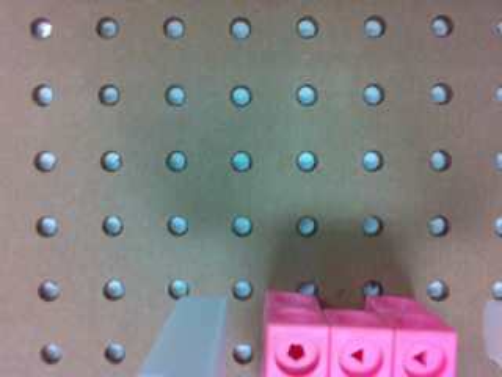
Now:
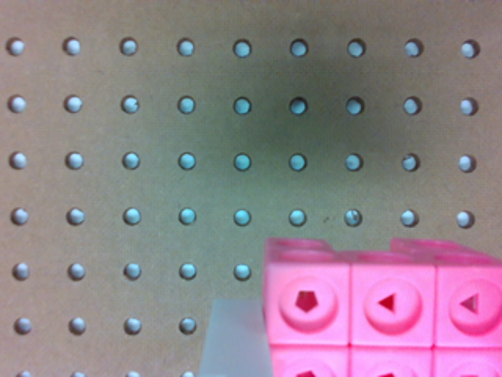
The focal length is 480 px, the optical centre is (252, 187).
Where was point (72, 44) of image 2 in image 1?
[44, 93]
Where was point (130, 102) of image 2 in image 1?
[112, 158]
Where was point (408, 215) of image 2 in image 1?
[436, 287]
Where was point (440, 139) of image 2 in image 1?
[472, 198]
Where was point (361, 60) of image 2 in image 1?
[379, 108]
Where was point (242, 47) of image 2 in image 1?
[240, 95]
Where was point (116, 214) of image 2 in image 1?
[96, 288]
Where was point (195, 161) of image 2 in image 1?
[187, 224]
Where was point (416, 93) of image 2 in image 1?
[444, 146]
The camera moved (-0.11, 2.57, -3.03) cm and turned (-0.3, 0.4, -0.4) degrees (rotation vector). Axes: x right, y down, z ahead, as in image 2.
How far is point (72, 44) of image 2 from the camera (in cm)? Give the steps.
Same point in image 1: (44, 93)
Lens distortion: small
With the camera's turn undone = (44, 93) rotated by (0.3, -0.4, 0.4) degrees = (40, 89)
Parallax in y = 89 - 44 = 45 px
Pixels from centre = 89 - 187 = -98 px
Depth = (focal length * move down - pixels from centre * move ahead) / parallax = (480 * 2.57 - (-98) * (-3.03)) / 45 = (1233.6 - 296.94) / 45 = 936.66 / 45 = 20.8 cm
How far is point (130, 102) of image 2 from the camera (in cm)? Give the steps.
Same point in image 1: (112, 158)
Lens distortion: small
With the camera's turn undone = (112, 158) rotated by (0.3, -0.4, 0.4) degrees = (109, 154)
Parallax in y = 154 - 102 = 52 px
Pixels from centre = 154 - 187 = -33 px
Depth = (focal length * move down - pixels from centre * move ahead) / parallax = (480 * 2.57 - (-33) * (-3.03)) / 52 = (1233.6 - 99.99) / 52 = 1133.61 / 52 = 21.8 cm
